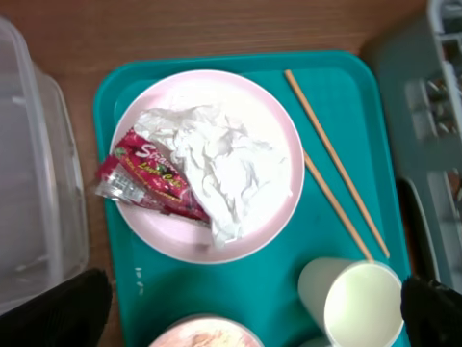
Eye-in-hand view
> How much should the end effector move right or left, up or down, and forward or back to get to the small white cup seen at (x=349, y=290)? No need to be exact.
The move is 78 mm to the right, 132 mm down and 123 mm forward.
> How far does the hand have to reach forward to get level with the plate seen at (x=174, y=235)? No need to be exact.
About 174 mm.
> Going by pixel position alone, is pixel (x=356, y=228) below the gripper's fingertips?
No.
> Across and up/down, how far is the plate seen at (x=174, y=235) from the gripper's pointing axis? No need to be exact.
The alignment correction needed for the plate seen at (x=174, y=235) in the gripper frame is 80 mm to the left and 114 mm down.
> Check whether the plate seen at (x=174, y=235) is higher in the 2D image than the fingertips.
Yes.
